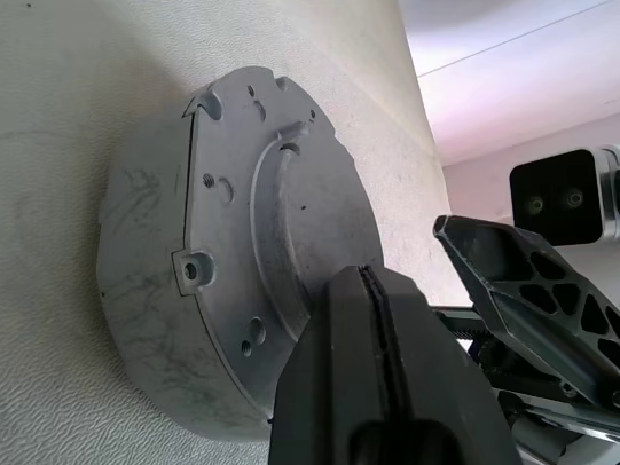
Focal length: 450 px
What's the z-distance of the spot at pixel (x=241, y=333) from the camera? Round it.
Roughly 8 centimeters
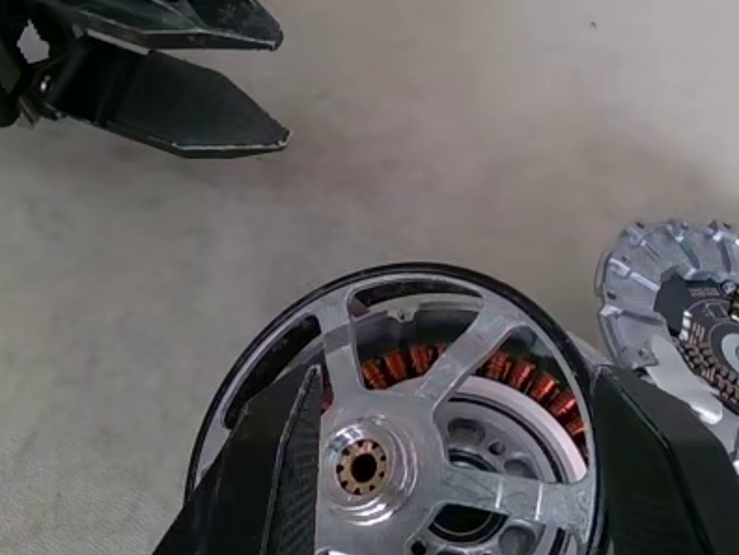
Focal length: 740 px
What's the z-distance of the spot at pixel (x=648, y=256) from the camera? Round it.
Roughly 19 centimeters
